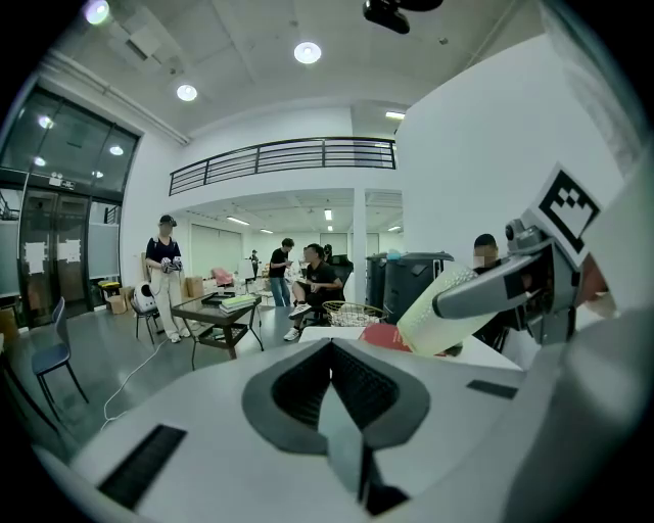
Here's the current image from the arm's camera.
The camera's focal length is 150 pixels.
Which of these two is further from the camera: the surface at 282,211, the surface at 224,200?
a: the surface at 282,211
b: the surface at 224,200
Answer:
a: the surface at 282,211
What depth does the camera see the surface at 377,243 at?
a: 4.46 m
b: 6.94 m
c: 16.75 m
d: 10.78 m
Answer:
b: 6.94 m
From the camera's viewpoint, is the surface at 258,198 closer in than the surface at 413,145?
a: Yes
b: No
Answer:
b: No
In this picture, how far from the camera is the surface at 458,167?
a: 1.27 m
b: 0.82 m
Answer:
a: 1.27 m
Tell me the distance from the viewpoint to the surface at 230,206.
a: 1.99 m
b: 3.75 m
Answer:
b: 3.75 m
